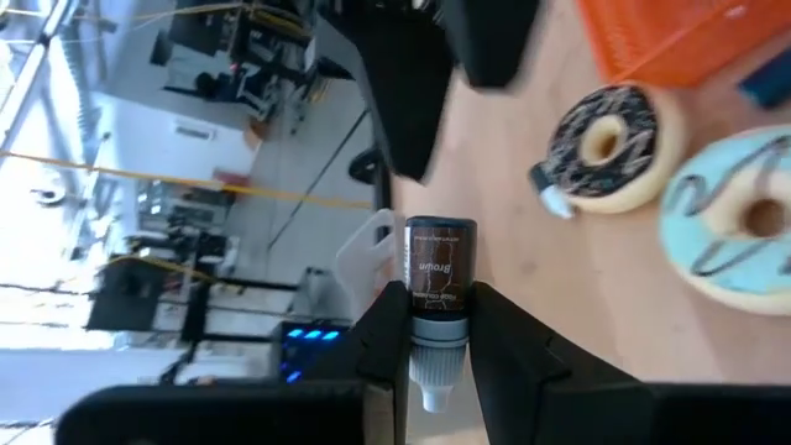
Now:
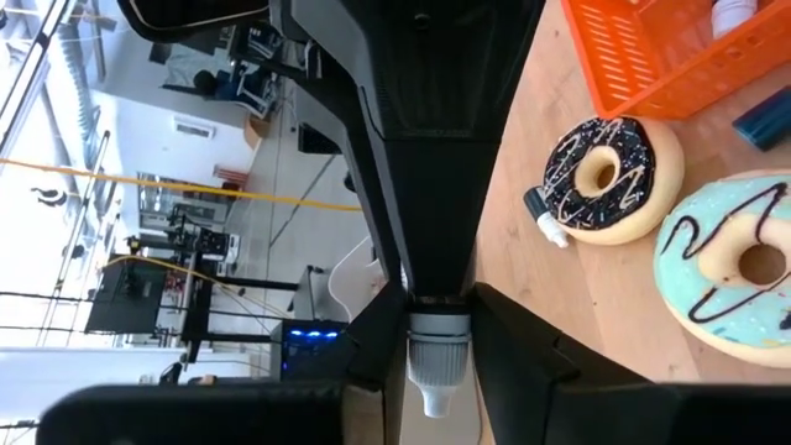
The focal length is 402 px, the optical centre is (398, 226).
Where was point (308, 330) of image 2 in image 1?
[308, 330]
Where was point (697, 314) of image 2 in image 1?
[702, 268]
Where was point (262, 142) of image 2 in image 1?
[262, 145]
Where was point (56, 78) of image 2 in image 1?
[56, 79]
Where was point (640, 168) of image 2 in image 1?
[645, 133]
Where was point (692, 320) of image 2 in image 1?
[698, 275]
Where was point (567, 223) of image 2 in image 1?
[573, 192]
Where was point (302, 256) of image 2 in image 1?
[301, 258]
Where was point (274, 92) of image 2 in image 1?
[275, 94]
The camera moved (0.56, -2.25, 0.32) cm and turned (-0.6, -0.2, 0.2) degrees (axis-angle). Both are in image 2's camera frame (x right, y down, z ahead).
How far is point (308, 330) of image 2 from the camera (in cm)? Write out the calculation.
Match in image 1: (308, 330)
Lens distortion: small
With the camera's turn undone = (308, 330) rotated by (0.6, 0.2, -0.2) degrees = (310, 326)
Disparity in y = 326 - 330 = -4 px, too small to triangulate
Estimated depth ≈ 244.1 cm
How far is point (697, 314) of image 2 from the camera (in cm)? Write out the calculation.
Match in image 1: (702, 268)
Lens distortion: small
With the camera's turn undone = (702, 268) rotated by (0.6, 0.2, -0.2) degrees = (704, 263)
Disparity in y = 263 - 314 = -51 px
Pixels from centre = 263 - 226 = 37 px
Depth = (focal length * move down - pixels from centre * move ahead) / disparity = (402 * (-2.25) - 37 * 0.32) / (-51) = (-904.5 - 11.84) / (-51) = -916.34 / (-51) = 18.0 cm
